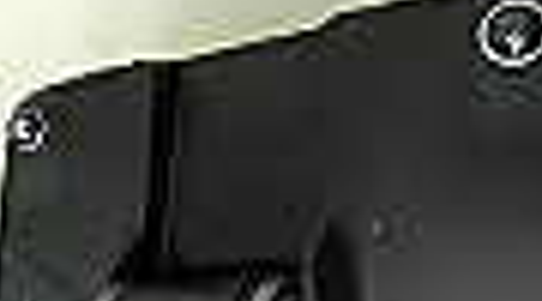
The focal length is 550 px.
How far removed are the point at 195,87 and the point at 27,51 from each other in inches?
23.64

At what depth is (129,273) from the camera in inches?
21.40

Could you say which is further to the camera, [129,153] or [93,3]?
[93,3]

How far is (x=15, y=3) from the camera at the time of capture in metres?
1.095

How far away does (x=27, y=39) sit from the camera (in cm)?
107.0

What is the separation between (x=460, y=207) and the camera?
416 millimetres

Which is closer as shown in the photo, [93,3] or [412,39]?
[412,39]

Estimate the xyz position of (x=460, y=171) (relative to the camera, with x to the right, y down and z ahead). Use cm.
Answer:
(14.9, 1.7, 42.1)

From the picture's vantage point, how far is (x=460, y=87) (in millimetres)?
430

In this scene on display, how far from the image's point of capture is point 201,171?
580 mm

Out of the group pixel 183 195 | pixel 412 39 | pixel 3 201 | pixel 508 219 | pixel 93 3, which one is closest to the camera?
pixel 508 219

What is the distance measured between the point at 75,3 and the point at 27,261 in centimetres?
57.0

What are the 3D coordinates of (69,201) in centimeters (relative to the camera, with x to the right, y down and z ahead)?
(-22.2, 5.7, 61.3)

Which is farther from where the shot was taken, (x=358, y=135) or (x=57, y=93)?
(x=57, y=93)

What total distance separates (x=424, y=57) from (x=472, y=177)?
0.108 metres

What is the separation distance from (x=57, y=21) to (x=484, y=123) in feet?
2.843

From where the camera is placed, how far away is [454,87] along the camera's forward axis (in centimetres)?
43.3

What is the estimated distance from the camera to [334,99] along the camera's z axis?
476 mm

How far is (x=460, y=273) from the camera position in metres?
0.408

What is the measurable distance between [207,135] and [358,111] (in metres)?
0.191

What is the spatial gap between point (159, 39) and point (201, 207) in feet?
1.488

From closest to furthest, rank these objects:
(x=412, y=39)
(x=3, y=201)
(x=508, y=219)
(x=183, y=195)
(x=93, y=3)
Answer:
1. (x=508, y=219)
2. (x=412, y=39)
3. (x=183, y=195)
4. (x=3, y=201)
5. (x=93, y=3)

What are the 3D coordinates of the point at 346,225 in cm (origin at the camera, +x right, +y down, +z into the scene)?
(6.3, 6.2, 44.8)
